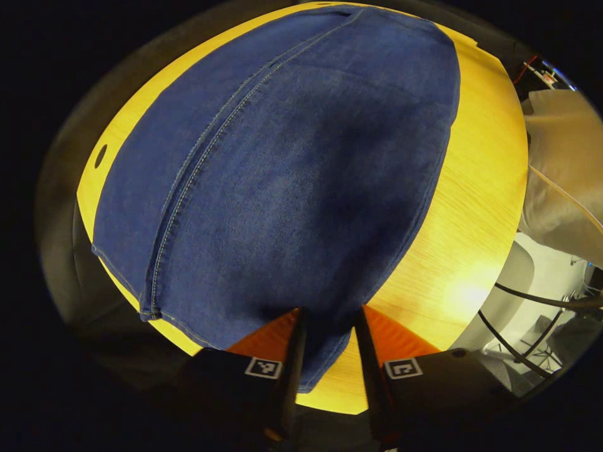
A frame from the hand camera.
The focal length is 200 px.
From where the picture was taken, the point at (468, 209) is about 11.7 centimetres away.
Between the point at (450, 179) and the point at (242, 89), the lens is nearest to the point at (450, 179).
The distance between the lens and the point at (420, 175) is 12.1 centimetres.
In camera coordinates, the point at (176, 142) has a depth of 15.9 centimetres.
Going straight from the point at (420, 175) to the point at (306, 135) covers 9.1 centimetres.
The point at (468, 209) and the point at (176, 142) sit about 28.0 centimetres from each other.
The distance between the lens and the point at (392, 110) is 12.4 centimetres.
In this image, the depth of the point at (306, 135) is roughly 13.6 centimetres.
